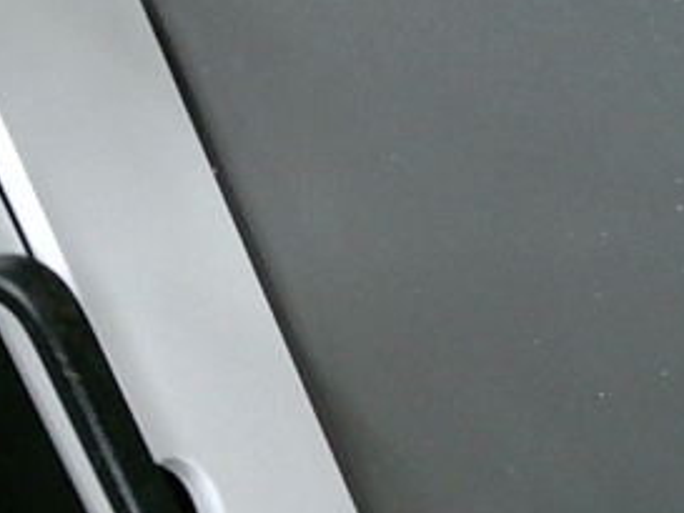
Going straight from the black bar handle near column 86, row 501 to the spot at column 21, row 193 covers 8.2 centimeters.
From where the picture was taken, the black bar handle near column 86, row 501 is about 23.1 centimeters away.
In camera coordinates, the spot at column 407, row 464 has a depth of 36.8 centimeters.
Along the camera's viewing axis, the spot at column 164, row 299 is 29.6 centimeters out.
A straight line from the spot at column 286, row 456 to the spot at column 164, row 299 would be 7.7 centimeters long.
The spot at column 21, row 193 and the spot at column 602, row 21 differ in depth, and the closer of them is the spot at column 21, row 193.
